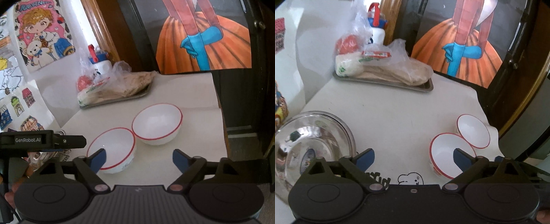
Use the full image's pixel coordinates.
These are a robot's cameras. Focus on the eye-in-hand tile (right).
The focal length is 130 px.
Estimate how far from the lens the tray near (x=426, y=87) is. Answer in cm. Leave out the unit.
37.1

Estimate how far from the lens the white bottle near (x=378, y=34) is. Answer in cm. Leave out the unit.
34.1

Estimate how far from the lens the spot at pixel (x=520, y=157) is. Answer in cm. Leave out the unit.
56.9

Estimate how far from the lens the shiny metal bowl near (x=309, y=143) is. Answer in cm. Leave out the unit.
15.7

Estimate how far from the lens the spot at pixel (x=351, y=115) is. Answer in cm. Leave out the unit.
23.9

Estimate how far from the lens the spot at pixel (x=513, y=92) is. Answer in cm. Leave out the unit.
70.3

